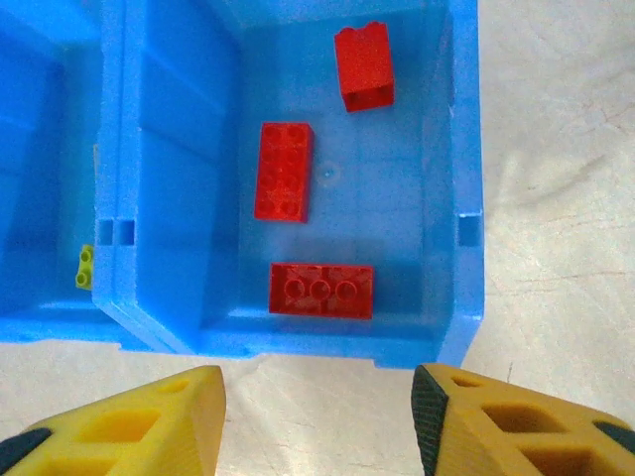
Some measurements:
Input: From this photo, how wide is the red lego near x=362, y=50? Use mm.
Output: 31
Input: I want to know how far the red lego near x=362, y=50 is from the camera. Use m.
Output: 0.234
